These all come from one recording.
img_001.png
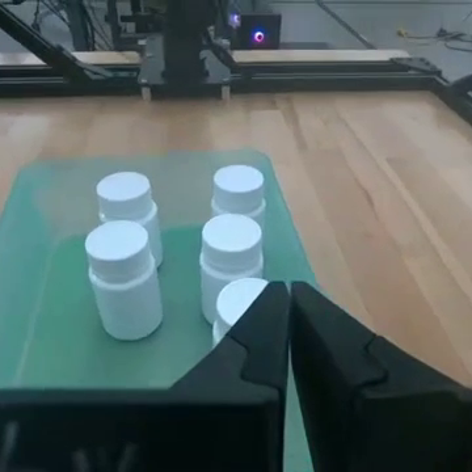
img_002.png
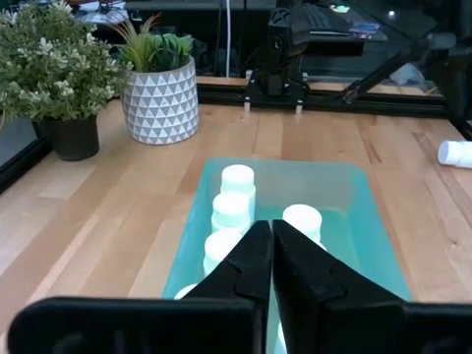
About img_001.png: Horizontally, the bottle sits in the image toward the left.
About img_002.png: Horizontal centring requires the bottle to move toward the left.
